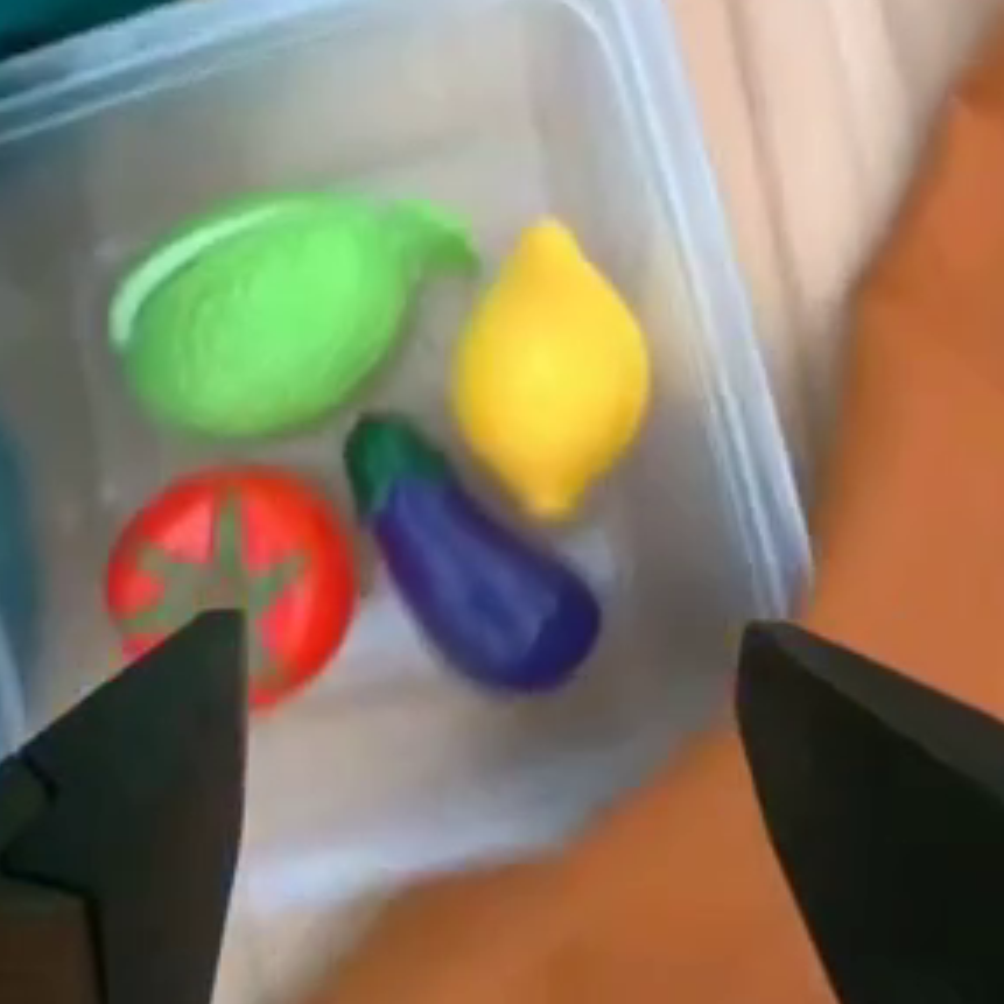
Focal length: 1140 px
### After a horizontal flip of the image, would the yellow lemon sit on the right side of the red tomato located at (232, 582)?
no

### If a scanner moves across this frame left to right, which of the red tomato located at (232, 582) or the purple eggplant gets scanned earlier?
the red tomato

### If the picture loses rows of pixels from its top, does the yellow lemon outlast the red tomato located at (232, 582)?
no

